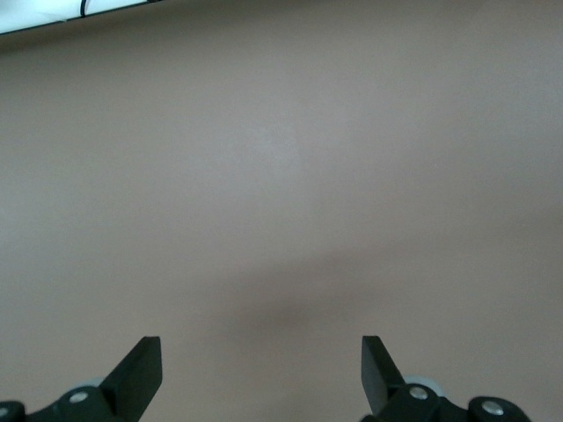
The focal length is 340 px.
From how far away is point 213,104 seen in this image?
56.0cm

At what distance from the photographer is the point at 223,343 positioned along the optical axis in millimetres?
590

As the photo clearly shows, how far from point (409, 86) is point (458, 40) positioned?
0.351 feet

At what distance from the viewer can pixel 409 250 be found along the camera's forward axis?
57.0 cm

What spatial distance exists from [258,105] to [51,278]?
46.5 centimetres

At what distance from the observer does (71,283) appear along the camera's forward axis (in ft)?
1.928

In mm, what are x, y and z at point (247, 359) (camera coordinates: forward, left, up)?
(591, 64, -251)

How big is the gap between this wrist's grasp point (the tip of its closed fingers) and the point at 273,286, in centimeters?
42.1

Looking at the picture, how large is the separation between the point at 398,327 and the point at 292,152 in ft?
1.139

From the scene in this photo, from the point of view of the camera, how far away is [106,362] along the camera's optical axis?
597mm

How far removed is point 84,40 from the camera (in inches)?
21.88

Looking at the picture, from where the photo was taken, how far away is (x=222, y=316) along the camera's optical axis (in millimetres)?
587

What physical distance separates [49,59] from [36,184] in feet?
0.685

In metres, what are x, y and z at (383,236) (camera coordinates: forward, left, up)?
(0.570, -0.165, -0.037)

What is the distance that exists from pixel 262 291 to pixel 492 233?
1.302ft

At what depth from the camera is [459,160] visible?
1.832 ft

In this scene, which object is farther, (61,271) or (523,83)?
(61,271)

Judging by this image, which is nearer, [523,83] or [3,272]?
[523,83]

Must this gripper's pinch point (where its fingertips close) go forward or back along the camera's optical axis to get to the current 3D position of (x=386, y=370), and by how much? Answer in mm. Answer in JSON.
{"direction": "back", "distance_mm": 45}

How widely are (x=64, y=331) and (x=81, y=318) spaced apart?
39 mm

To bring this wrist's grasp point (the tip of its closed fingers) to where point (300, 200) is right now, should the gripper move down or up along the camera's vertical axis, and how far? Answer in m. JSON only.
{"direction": "up", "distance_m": 0.085}

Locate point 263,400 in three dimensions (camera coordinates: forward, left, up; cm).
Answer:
(59.6, 3.6, -32.7)

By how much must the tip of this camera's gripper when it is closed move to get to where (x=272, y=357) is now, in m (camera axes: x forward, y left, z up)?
(0.425, 0.010, -0.185)

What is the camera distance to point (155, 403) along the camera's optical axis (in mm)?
602
